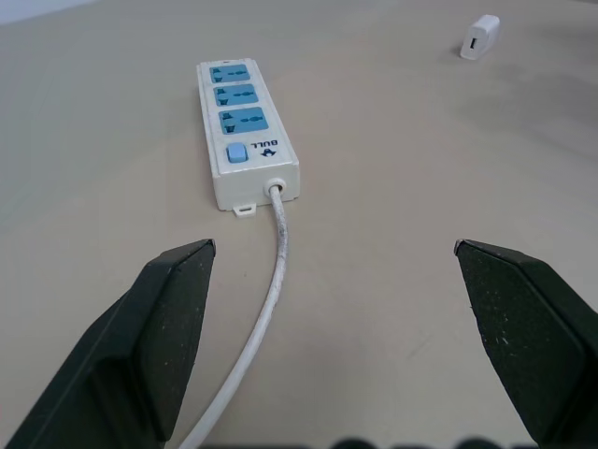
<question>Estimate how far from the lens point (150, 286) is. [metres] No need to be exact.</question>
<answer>About 0.07 m from the camera.</answer>
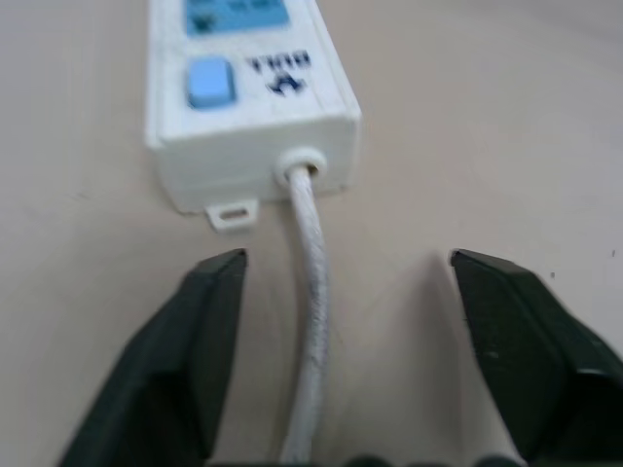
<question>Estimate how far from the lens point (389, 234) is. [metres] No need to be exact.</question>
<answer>About 0.12 m from the camera.</answer>
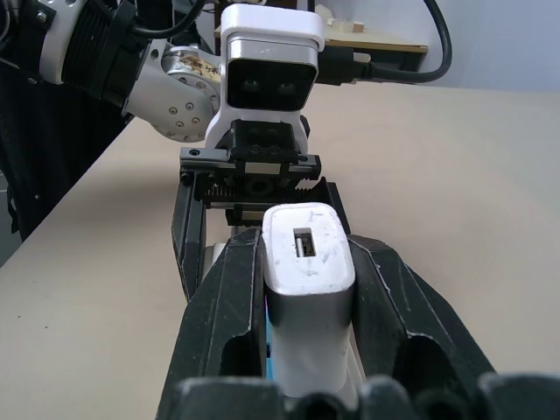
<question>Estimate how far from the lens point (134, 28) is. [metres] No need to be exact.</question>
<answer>About 0.21 m from the camera.</answer>
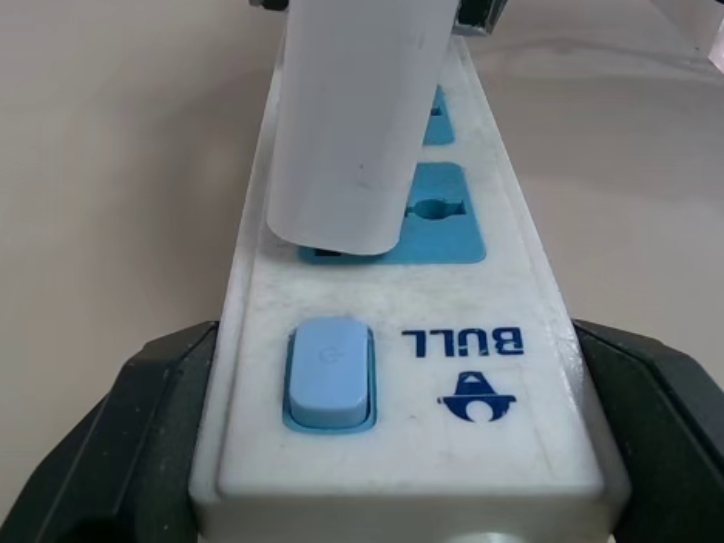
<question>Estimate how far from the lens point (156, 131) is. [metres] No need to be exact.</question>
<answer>About 0.20 m from the camera.</answer>
